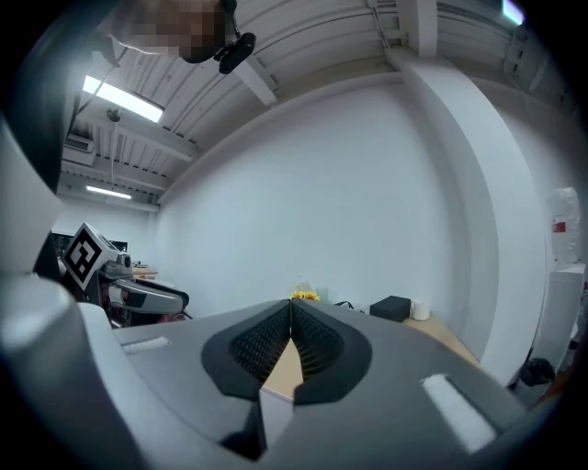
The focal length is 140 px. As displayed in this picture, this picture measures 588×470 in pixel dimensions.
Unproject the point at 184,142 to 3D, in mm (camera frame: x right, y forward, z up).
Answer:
(-1706, 1592, 1408)

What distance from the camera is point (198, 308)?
1563 mm

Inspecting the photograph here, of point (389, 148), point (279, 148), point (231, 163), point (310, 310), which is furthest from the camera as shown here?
point (231, 163)

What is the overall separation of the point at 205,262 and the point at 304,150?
1.680m

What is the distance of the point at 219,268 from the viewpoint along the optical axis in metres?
1.404

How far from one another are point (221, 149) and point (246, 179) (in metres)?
0.847

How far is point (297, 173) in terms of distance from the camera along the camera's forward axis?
106.9 centimetres

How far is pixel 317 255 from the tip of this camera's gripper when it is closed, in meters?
0.846

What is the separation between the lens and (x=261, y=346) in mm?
70

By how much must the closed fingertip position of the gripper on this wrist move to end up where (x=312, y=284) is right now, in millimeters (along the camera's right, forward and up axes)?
(139, 809, -301)

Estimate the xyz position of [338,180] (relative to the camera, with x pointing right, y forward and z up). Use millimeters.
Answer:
(317, 920, 372)

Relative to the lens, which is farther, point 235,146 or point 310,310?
point 235,146

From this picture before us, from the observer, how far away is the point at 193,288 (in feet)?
5.460

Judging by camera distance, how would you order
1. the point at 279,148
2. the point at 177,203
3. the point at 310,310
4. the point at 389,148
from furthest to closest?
the point at 177,203, the point at 279,148, the point at 389,148, the point at 310,310

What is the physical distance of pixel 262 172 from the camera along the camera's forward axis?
1.231 m

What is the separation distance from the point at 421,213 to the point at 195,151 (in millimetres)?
2956

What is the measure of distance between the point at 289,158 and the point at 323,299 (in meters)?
1.148

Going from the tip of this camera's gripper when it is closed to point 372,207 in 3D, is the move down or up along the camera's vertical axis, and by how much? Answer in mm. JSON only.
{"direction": "up", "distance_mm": 218}

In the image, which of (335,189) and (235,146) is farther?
(235,146)

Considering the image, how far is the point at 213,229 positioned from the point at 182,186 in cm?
149.3

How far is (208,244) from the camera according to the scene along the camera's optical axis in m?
1.542

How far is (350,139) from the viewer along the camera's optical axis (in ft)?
2.954

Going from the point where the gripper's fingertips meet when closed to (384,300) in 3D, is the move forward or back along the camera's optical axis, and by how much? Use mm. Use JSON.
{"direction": "forward", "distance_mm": 529}

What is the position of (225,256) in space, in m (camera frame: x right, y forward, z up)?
(-0.718, 1.363, -0.250)

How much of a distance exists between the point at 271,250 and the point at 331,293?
21.94 inches

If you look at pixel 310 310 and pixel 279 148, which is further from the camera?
pixel 279 148

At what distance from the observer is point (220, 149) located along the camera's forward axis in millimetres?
1619
